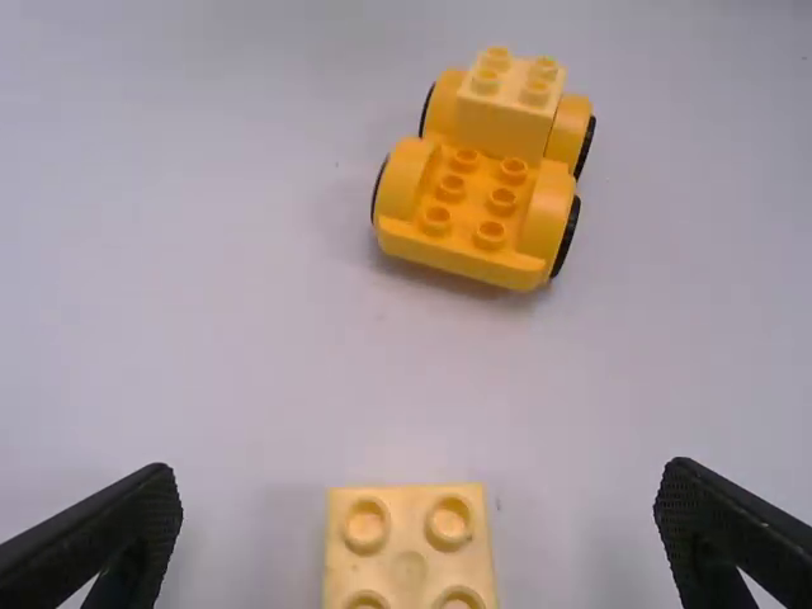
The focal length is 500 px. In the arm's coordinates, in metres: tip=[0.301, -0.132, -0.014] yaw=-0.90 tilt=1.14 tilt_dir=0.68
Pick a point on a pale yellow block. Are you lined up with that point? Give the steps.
Pale yellow block: pixel (495, 122)
Going straight down, the gripper lands at: (420, 504)
Gap right in the picture ≈ 0.027 m
Gap up in the picture ≈ 0.121 m
Picture right, in the arm's axes = (cos(yaw), sin(yaw)) = (cos(-0.90), sin(-0.90)) = (0.622, -0.783)
Picture up, in the arm's axes = (-sin(yaw), cos(yaw)) = (0.783, 0.622)
Move = gap right × picture right + gap up × picture up = 0.027 × (0.622, -0.783) + 0.121 × (0.783, 0.622) = (0.112, 0.054) m
Goal = tip + move = (0.301, -0.132) + (0.112, 0.054) = (0.413, -0.078) m
Distance to move = √(0.112² + 0.054²) = 0.124 m
Lined up (within 0.02 m)? 0.124 ≥ 0.02, so no
